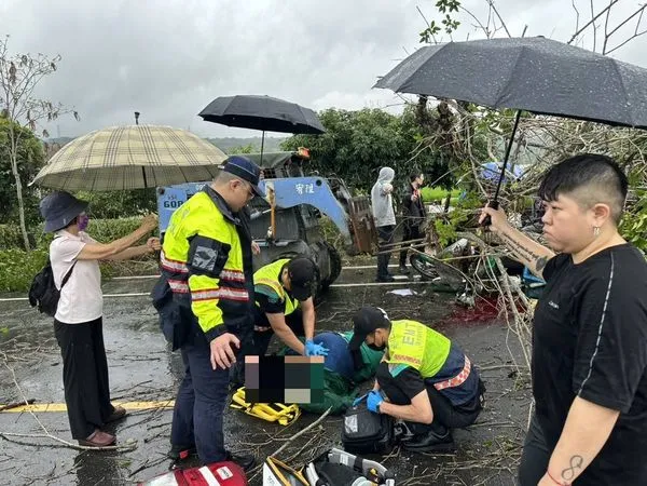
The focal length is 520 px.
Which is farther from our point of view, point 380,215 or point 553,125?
point 380,215

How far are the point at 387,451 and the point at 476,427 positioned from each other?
730mm

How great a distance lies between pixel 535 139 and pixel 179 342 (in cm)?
304

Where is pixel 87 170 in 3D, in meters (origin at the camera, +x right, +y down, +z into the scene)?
(-1.74, -0.54, 3.88)

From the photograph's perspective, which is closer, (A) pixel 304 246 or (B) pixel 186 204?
(B) pixel 186 204

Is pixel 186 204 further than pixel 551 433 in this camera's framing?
Yes

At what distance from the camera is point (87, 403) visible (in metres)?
3.68

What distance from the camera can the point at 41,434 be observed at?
3.90 meters

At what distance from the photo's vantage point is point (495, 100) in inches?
72.0

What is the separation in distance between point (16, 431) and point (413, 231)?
639cm

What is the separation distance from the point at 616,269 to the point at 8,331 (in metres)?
7.39

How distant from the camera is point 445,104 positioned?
4.18 metres

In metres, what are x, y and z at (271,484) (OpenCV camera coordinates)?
(-0.26, 1.21, 2.64)

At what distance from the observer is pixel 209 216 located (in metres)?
2.87

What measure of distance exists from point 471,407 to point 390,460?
0.63m

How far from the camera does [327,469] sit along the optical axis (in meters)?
2.82

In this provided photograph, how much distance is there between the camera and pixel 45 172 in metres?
3.55

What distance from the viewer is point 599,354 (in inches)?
57.1

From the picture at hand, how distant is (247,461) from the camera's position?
134 inches

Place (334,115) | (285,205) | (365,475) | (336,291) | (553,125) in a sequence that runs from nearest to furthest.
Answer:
(365,475), (553,125), (285,205), (336,291), (334,115)

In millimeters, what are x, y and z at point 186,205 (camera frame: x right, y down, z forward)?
(-783, -212, 2990)

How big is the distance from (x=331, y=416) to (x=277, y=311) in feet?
2.95

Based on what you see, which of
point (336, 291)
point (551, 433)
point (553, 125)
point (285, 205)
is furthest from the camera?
point (336, 291)
